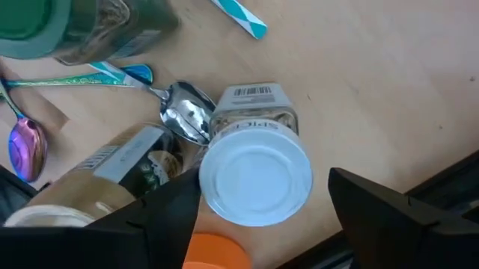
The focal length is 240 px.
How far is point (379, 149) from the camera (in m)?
0.198
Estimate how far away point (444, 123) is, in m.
0.187
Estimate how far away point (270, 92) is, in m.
0.147
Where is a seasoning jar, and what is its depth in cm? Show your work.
Location: (255, 167)
Endpoints: (202, 159), (305, 151)
Span in pixels = √((305 - 202)² + (159 - 151)²) = 103 px
Actual span ≈ 3.9 cm
Depth = focal length · actual span / span in pixels = 240 · 3.9 / 103 = 9.1 cm
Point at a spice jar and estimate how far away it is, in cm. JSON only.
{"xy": [133, 164], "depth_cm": 14.0}
